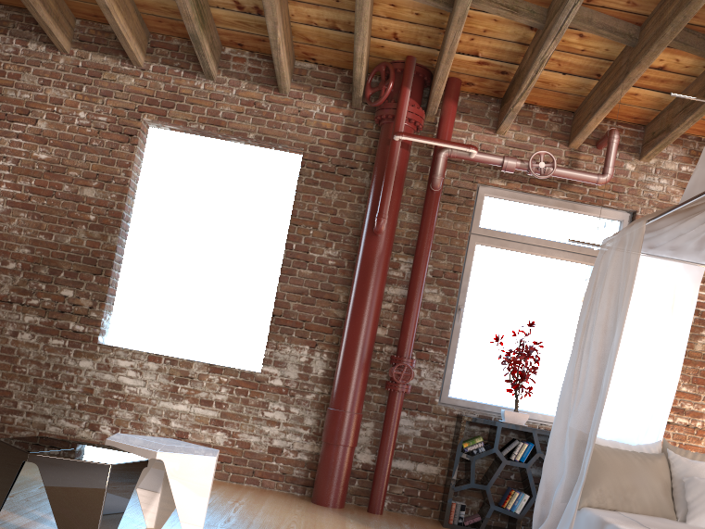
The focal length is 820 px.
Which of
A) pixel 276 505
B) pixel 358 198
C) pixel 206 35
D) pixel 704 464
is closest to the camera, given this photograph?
pixel 704 464

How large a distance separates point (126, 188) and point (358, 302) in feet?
6.79

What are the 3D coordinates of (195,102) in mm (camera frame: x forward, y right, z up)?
(6645, -1243, 1273)

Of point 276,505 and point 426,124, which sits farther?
point 426,124

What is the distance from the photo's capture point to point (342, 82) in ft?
21.9

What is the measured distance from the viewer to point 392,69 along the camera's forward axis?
20.4 feet

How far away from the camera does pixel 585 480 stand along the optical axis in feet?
15.4

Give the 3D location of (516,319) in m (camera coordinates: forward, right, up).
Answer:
(6.52, 1.32, -0.44)

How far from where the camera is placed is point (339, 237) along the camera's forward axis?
6504mm

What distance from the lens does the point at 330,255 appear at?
21.3ft

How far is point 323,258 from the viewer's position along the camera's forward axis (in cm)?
648

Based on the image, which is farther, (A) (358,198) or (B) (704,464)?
(A) (358,198)

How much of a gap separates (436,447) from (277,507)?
4.62 ft

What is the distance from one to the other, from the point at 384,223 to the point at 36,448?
11.0 feet

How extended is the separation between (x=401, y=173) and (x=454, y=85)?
2.63 feet

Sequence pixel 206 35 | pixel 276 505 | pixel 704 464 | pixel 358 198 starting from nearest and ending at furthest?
pixel 704 464
pixel 276 505
pixel 206 35
pixel 358 198

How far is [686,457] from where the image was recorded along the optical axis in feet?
16.3

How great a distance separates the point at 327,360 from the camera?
6378mm

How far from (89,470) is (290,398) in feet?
10.6

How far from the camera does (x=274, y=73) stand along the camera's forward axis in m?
6.68

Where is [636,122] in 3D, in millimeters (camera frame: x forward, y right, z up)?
(6592, 2262, 1123)

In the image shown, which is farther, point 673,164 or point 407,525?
point 673,164

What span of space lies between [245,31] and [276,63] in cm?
46
